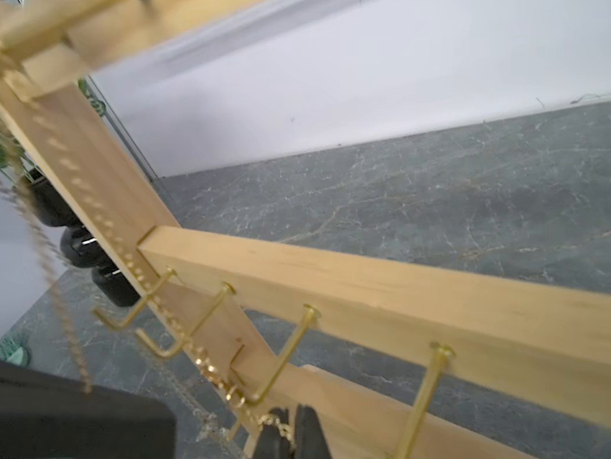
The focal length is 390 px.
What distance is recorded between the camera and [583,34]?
409 millimetres

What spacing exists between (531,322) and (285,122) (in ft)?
1.876

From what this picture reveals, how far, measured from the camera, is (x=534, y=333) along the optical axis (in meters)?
0.076

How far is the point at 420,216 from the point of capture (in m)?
0.400

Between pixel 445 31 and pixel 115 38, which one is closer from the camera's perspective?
pixel 115 38

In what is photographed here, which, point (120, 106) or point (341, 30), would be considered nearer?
point (341, 30)

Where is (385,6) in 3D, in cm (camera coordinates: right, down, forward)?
(9.4, -24.9, 46.2)

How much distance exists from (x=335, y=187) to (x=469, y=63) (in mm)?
207

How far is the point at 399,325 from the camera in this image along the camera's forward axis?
96mm

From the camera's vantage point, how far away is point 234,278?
0.424 ft

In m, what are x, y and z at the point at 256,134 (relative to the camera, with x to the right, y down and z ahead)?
(-0.083, -0.151, 0.652)

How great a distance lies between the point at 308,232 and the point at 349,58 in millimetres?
230

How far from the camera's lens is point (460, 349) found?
8.7 cm

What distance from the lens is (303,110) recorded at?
1.936 ft

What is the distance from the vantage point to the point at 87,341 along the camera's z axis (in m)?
0.474

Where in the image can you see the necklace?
(209,369)

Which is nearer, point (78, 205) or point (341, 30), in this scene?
point (78, 205)

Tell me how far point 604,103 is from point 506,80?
9.7 cm
